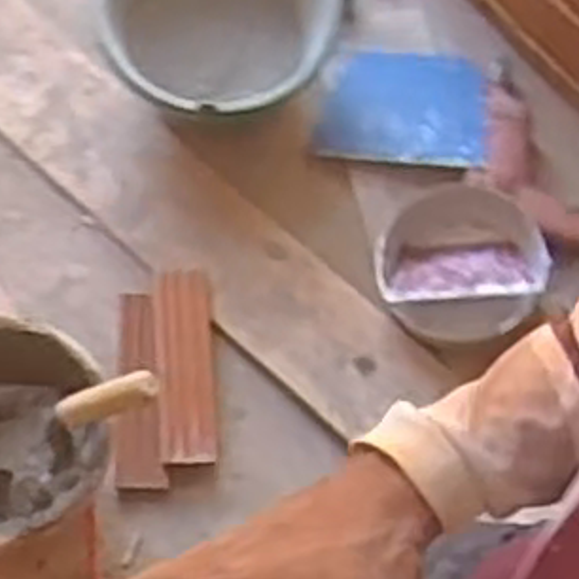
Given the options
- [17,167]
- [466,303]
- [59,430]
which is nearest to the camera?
[59,430]

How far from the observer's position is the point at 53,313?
1.54 metres

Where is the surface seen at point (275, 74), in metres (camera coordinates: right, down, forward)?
(-0.017, -0.256, 1.554)

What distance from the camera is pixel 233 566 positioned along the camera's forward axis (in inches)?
19.43

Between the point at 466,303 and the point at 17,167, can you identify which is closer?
the point at 466,303

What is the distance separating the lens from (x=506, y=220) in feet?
5.05

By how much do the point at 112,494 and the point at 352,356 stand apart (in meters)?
0.32

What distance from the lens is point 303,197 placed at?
62.20 inches

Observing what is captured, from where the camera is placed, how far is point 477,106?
1.57m

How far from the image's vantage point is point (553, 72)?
5.319 ft

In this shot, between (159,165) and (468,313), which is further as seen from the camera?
(159,165)

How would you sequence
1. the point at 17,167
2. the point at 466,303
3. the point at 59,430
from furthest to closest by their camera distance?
1. the point at 17,167
2. the point at 466,303
3. the point at 59,430

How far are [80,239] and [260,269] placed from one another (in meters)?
0.23

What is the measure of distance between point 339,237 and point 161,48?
0.996 ft

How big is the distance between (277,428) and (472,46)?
58.5 centimetres

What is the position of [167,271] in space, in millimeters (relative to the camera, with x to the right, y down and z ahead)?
(-145, -21, 1520)

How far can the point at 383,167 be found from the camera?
5.058 feet

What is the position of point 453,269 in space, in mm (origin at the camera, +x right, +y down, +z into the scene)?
(191, -22, 1505)

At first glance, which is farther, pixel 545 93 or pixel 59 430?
pixel 545 93

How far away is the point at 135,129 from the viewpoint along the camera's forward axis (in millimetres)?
1632

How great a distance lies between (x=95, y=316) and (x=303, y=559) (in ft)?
3.56

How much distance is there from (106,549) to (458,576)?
32.20 inches

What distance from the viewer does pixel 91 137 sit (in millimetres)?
1616
